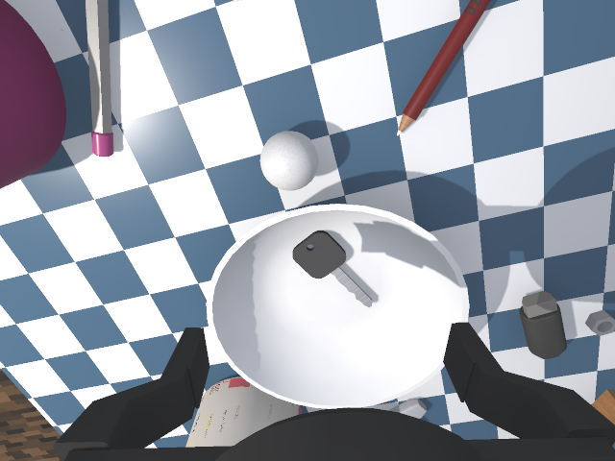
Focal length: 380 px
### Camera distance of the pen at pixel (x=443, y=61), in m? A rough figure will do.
0.16

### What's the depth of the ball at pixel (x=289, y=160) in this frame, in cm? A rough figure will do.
16

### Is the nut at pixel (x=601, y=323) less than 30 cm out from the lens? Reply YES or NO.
YES

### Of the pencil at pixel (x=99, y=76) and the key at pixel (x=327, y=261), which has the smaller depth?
pencil

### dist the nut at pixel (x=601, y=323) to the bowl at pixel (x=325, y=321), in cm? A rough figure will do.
16

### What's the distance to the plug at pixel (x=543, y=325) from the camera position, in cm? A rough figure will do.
22

